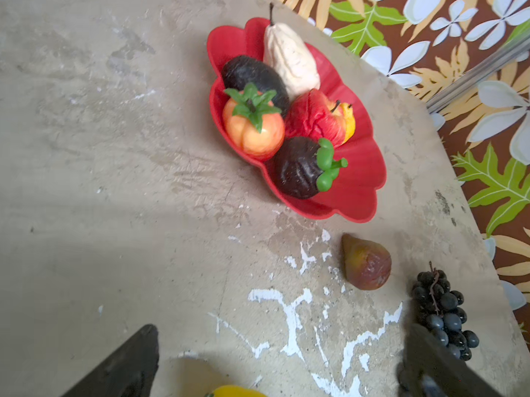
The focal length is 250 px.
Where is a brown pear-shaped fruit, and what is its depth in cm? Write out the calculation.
Pixel: (368, 260)
Edge pixels: (344, 263), (390, 258)
Apparent size = √((390 − 344)² + (263 − 258)²) = 46 px
Actual size ≈ 5.0 cm
Depth = focal length × actual size ÷ apparent size = 250 × 5.0 ÷ 46 = 27.2 cm
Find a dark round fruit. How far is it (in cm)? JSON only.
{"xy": [472, 340], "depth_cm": 30.4}
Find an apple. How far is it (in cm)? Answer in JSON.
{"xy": [316, 117], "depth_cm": 26.6}
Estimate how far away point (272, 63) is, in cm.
28.8
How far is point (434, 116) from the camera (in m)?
0.819
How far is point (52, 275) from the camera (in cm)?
15.2
